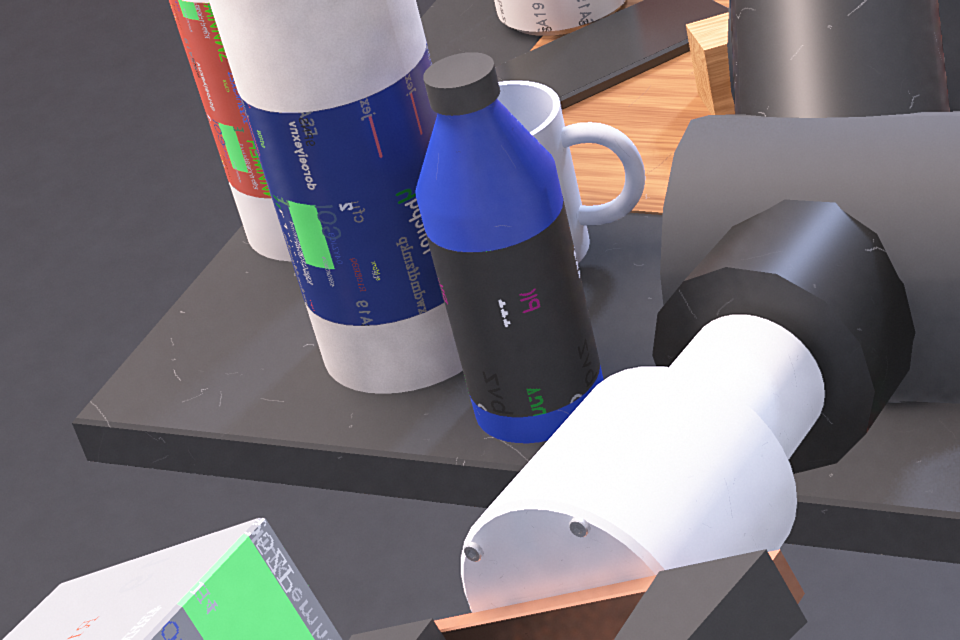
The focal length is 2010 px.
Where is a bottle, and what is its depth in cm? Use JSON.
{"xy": [504, 257], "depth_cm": 84.8}
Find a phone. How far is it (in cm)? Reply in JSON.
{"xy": [610, 49], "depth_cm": 118.1}
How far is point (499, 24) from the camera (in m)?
1.263
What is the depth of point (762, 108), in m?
0.612
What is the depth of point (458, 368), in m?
0.959
